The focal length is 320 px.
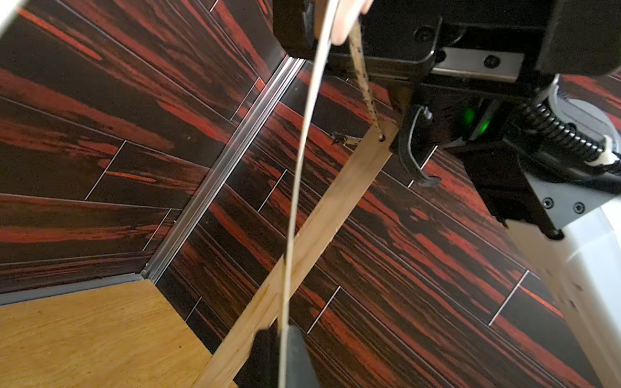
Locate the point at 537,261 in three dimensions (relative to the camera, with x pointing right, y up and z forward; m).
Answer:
(0.163, -0.044, 0.263)

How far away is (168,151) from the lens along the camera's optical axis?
548 millimetres

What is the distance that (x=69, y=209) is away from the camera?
0.443 meters

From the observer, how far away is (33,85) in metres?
0.302

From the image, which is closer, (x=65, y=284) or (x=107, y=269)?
(x=65, y=284)

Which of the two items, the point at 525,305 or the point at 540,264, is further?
the point at 525,305

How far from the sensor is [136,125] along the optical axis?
1.477 feet

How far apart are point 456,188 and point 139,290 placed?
2.083ft

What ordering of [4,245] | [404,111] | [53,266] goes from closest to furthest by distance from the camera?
[404,111]
[4,245]
[53,266]

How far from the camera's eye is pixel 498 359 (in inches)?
23.32

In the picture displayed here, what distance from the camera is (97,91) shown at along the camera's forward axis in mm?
366

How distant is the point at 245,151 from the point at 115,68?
36.4cm

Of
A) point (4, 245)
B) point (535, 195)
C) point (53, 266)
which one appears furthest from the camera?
point (53, 266)

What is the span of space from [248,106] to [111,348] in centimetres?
47.8

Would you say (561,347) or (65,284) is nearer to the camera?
(65,284)

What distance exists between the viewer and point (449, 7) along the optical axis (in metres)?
0.132

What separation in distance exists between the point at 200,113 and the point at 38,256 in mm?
329

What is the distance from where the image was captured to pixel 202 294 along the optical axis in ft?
2.331

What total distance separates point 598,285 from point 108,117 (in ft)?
1.665

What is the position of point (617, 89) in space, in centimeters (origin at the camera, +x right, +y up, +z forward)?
(49.9, 16.6, 58.0)

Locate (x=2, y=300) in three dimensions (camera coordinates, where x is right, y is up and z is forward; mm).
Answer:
(-434, -141, 415)

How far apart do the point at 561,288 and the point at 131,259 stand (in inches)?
26.98

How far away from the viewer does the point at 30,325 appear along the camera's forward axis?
41.3 cm
